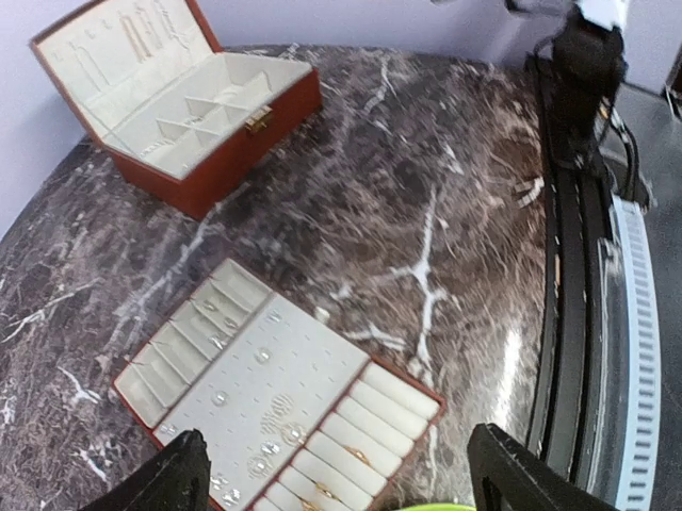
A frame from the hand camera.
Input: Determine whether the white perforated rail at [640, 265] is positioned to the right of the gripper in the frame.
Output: yes
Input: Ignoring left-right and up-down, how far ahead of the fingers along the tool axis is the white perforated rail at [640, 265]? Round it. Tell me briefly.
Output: 19 cm along the approach axis.
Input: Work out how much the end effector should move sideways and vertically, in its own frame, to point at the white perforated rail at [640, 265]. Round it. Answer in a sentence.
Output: Move 30 cm right and 3 cm down.
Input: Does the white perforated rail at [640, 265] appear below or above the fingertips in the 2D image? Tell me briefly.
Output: In the 2D image, the white perforated rail at [640, 265] is above the fingertips.
